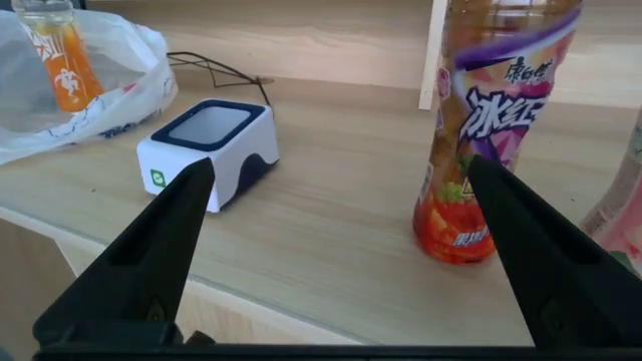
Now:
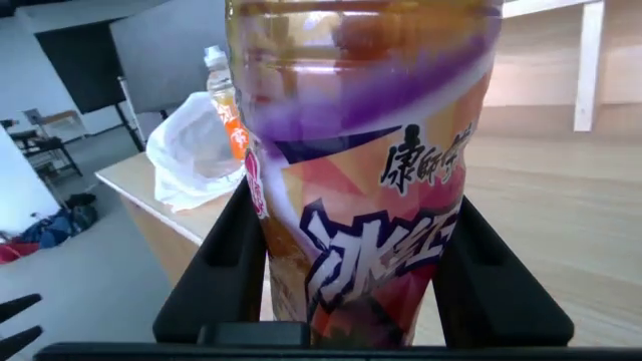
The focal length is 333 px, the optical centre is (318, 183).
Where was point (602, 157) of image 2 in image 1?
hidden
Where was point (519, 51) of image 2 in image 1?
[381, 34]
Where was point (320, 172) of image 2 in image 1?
moved
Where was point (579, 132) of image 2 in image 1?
[423, 110]
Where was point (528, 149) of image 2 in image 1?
[387, 121]
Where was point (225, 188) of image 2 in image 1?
[46, 142]
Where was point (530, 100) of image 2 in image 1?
[386, 81]
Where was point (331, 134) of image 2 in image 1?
moved
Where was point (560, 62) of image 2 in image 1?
[411, 50]
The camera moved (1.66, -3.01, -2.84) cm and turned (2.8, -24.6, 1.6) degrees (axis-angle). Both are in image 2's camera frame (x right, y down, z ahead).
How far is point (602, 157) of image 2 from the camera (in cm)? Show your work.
In image 1: hidden, so can't triangulate
Depth by eye ≈ 36.3 cm
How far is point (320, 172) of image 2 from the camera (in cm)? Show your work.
In image 1: it moved, so can't triangulate
Depth by eye ≈ 6.9 cm
